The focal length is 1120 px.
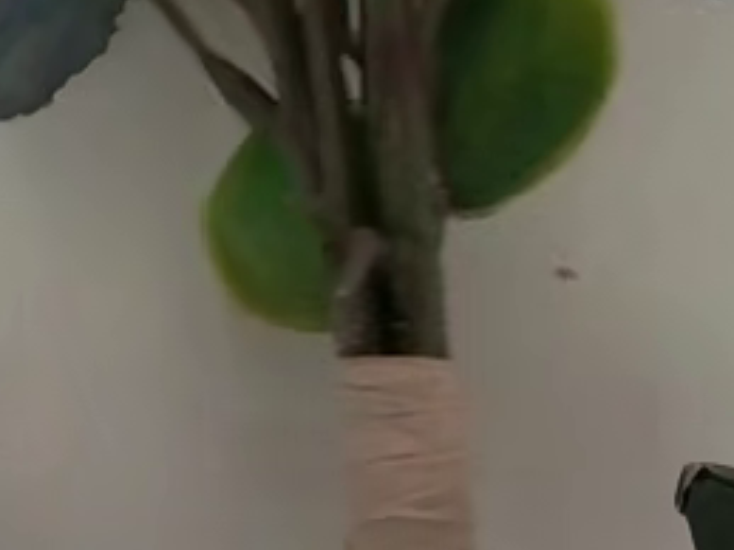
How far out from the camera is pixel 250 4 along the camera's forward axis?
123 millimetres

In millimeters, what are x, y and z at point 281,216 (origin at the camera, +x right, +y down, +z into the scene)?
(-10, -6, 127)

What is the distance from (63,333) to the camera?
13.3 cm

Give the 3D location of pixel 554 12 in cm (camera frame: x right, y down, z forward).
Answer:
(1.9, -2.7, 12.3)

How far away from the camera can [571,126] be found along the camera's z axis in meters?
0.13

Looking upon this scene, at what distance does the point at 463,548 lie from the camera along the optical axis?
0.10 m

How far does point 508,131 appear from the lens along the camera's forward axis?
121mm

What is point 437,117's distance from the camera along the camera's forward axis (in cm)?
12.0

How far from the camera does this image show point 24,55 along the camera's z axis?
5.25 inches

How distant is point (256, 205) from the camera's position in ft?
0.42

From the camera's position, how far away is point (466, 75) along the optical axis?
12.1cm
